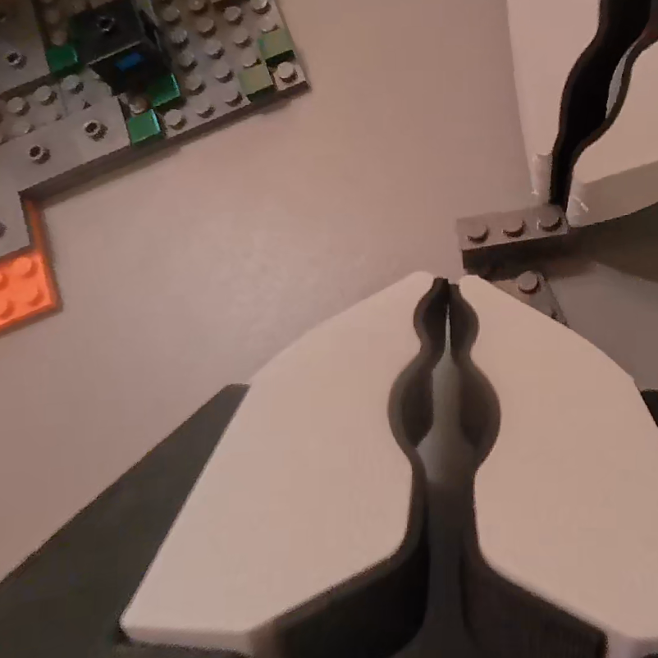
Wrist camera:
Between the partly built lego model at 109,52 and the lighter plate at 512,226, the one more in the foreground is the lighter plate.
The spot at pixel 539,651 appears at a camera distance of 66 millimeters.
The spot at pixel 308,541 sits 74 millimeters from the camera.
